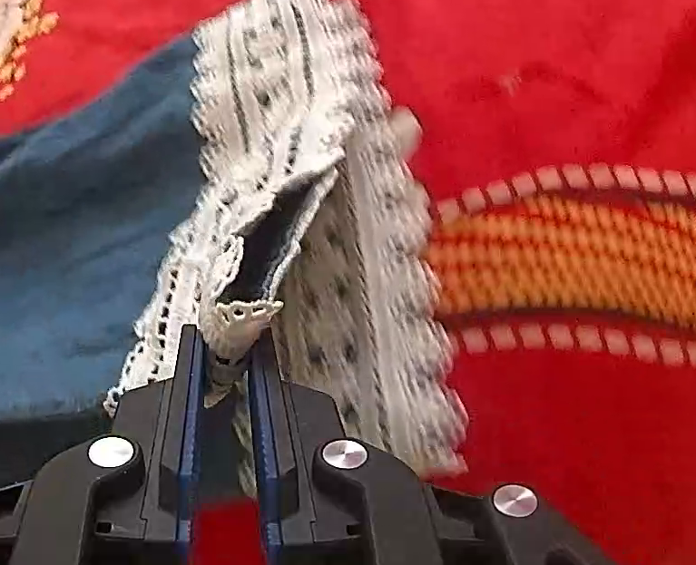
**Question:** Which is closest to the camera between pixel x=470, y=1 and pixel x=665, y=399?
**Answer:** Of pixel x=470, y=1 and pixel x=665, y=399, the shallower in depth is pixel x=665, y=399.

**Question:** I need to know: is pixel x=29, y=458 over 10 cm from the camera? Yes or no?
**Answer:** Yes.

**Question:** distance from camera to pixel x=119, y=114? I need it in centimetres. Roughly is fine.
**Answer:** Pixel x=119, y=114 appears at a camera distance of 25 cm.

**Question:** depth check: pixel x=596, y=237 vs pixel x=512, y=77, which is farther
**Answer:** Comparing how far pixel x=596, y=237 and pixel x=512, y=77 are from the camera, the farther is pixel x=512, y=77.

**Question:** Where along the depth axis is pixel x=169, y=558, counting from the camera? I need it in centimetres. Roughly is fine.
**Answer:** The distance between the camera and pixel x=169, y=558 comes out to 7 cm.

